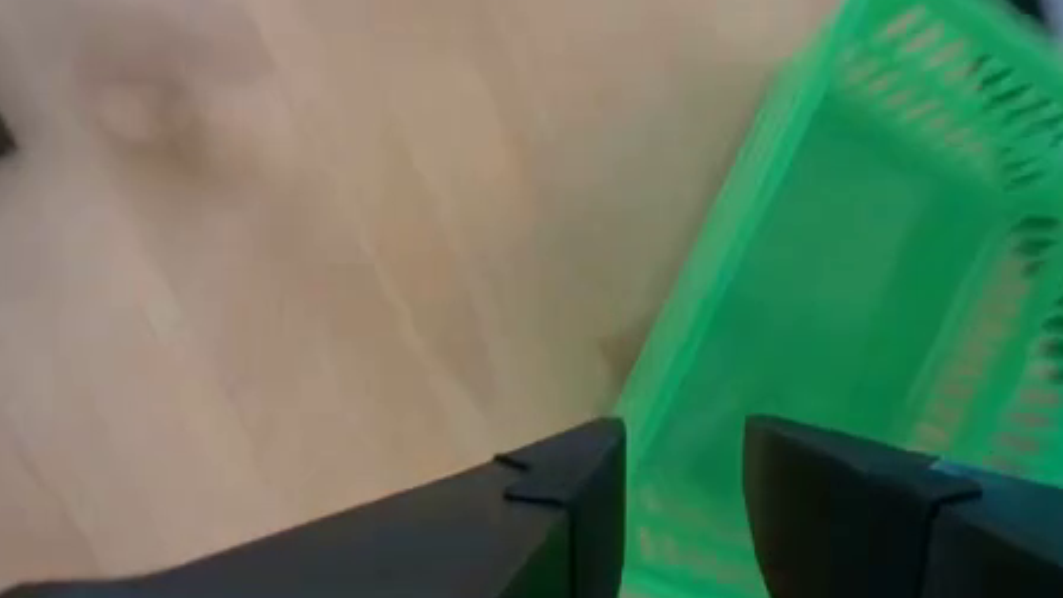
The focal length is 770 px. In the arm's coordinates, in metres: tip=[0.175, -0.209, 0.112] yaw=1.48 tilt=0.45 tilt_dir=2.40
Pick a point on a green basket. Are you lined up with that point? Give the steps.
Green basket: pixel (964, 212)
Going straight down, the gripper lands at: (679, 449)
Gap right in the image ~ 0.132 m
Gap up in the image ~ 0.051 m
Image right, in the arm's axes = (cos(yaw), sin(yaw)) = (cos(1.48), sin(1.48)) = (0.091, 0.996)
Image up, in the arm's axes = (-sin(yaw), cos(yaw)) = (-0.996, 0.091)
Move = gap right * image right + gap up * image up = 0.132 * (0.091, 0.996) + 0.051 * (-0.996, 0.091) = (-0.039, 0.136) m
Target = tip + move = (0.175, -0.209) + (-0.039, 0.136) = (0.136, -0.073) m
Length of the move = sqrt((-0.039)**2 + 0.136**2) = 0.141 m
Lined up (within 0.02 m)? 0.141 >= 0.02, so no
